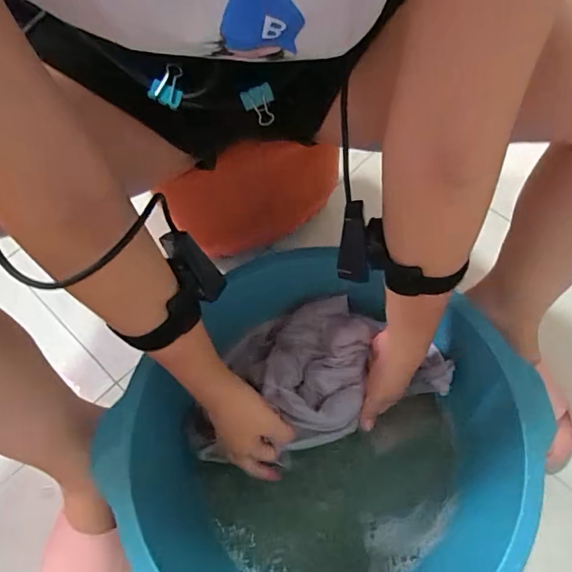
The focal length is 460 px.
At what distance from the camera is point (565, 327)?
620mm

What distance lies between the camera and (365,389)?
51.2cm

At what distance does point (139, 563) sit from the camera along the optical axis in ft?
1.28

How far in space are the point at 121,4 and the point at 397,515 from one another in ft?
1.75

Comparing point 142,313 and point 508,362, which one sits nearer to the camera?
point 142,313

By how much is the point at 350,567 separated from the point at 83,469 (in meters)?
0.30

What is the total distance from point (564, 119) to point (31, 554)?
2.353ft

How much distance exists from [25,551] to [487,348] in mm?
586

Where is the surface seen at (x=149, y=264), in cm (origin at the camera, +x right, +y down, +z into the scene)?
(-10.1, -1.5, 35.7)

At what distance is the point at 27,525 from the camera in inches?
22.91

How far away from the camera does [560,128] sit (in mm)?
332

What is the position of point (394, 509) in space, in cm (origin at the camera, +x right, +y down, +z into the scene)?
(12.7, 25.9, 52.0)

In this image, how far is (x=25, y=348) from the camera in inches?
17.50

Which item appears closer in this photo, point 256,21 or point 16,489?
point 256,21

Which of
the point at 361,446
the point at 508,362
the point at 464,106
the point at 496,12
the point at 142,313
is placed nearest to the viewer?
the point at 496,12

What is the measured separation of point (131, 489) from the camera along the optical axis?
0.42m

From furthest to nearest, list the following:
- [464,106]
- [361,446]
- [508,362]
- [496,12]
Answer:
[361,446] > [508,362] > [464,106] > [496,12]

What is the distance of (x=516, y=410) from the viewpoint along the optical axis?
16.73 inches

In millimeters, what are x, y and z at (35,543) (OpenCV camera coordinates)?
(-299, 313, 577)

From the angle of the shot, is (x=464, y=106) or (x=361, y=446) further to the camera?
(x=361, y=446)

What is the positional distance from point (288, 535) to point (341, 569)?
0.223 feet

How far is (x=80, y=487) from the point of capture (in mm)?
488

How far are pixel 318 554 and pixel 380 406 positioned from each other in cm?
17.9
